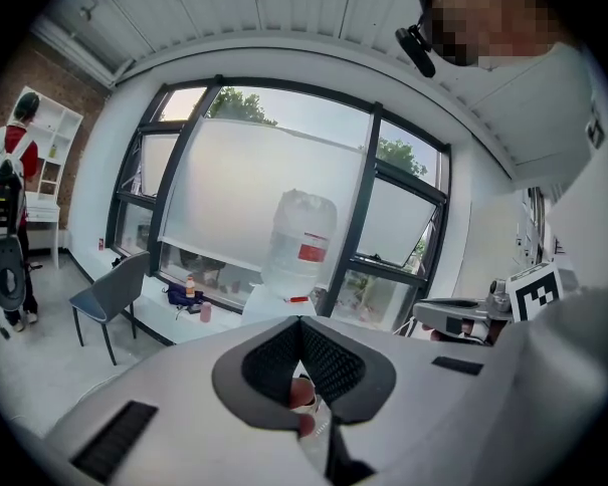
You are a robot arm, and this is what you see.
- lens-to-spot at pixel (278, 248) distance (inches): 22.0
- lens-to-spot at pixel (192, 158) distance (inches): 44.0
- bottle (x, y): (298, 237)
